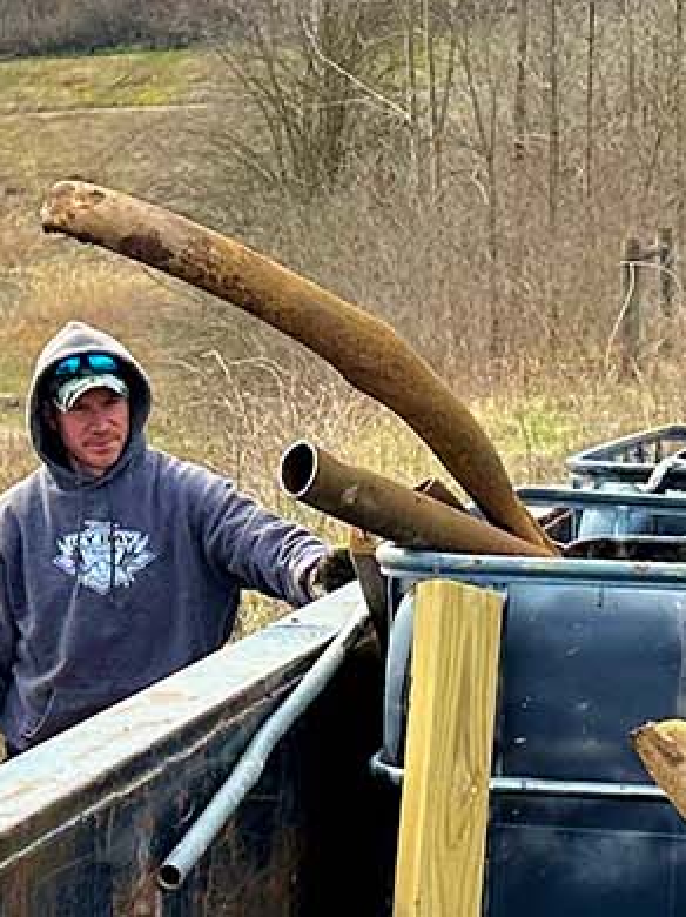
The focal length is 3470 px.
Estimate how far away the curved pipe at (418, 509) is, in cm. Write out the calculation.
Opposite edges: (292, 443), (553, 556)
Actual size ~ 37.3 cm
Apparent size = sqrt((553 - 292)**2 + (556 - 443)**2) = 284 px
Depth = focal length * actual size / apparent size = 3470 * 37.3 / 284 = 455.7 cm
